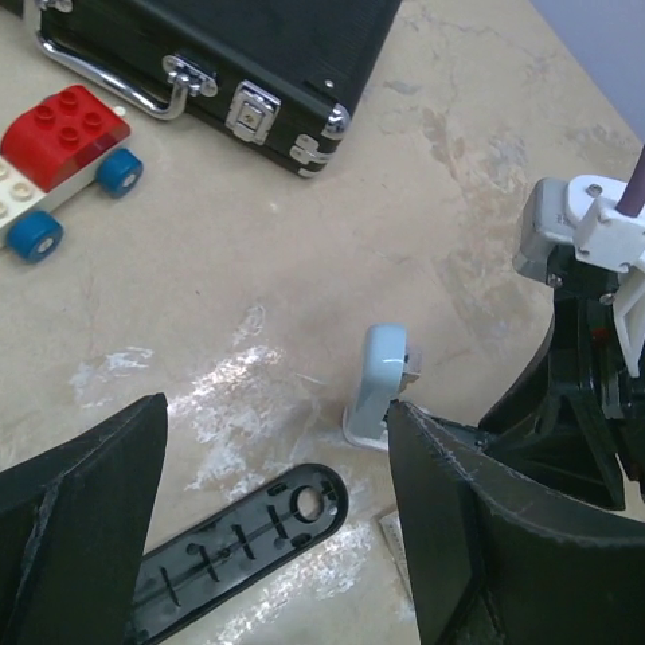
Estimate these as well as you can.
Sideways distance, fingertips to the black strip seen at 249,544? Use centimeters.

2.1 cm left.

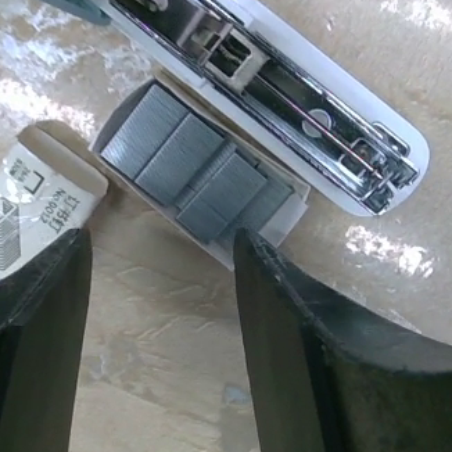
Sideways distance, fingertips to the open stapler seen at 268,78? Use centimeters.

2.7 cm right.

